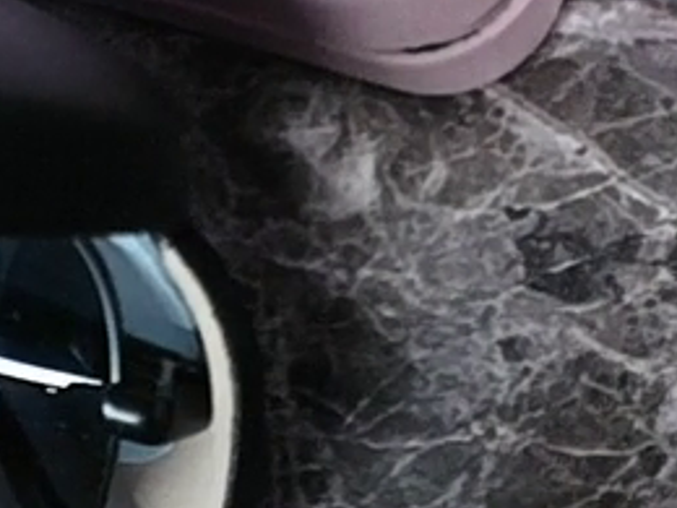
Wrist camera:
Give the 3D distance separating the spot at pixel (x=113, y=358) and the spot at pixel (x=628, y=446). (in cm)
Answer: Around 5.4 cm.
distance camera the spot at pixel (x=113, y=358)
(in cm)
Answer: It's roughly 8.6 cm from the lens.
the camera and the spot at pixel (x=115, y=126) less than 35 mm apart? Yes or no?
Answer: No.
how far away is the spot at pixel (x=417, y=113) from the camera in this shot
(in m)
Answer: That's 0.103 m.
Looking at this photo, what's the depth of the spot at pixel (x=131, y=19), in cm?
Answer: About 11.9 cm from the camera.
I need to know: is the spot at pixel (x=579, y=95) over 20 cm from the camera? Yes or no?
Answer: No.
